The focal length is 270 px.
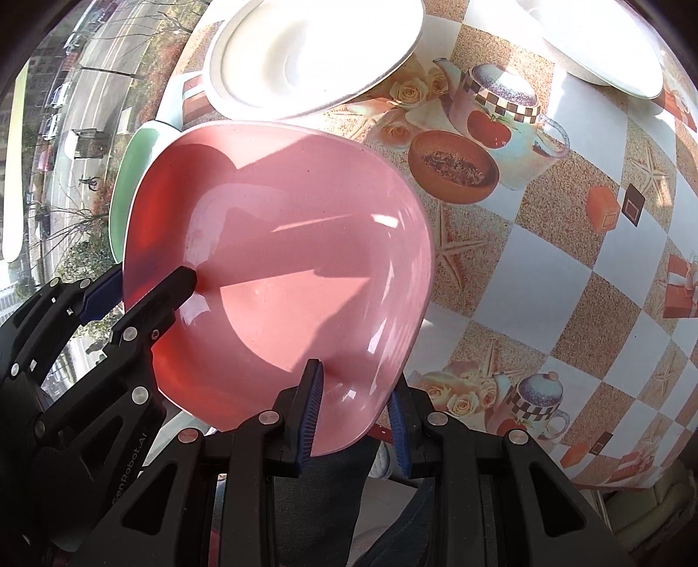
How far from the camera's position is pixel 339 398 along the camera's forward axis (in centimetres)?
11.9

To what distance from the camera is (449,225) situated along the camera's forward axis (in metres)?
0.12

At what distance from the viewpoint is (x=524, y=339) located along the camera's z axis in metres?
0.12

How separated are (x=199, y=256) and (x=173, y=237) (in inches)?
0.80

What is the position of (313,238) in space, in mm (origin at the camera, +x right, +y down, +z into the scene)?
(-15, -23, 105)

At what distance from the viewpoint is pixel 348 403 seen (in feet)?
0.38

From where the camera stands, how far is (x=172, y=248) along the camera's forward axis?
0.12 metres

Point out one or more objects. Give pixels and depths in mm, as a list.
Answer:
- pink plate [279, 261]: 111 mm

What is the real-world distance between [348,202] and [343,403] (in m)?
0.09

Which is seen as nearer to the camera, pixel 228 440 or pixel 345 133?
pixel 228 440

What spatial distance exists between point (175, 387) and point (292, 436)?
8.4 cm

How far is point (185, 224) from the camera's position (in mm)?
115

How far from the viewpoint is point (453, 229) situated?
0.12 m

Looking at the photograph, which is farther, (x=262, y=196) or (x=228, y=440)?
(x=262, y=196)

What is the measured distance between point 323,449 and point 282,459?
0.161ft

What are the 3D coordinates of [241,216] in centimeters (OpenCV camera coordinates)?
(-4.7, -3.4, 10.7)

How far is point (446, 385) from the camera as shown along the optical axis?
14.1cm
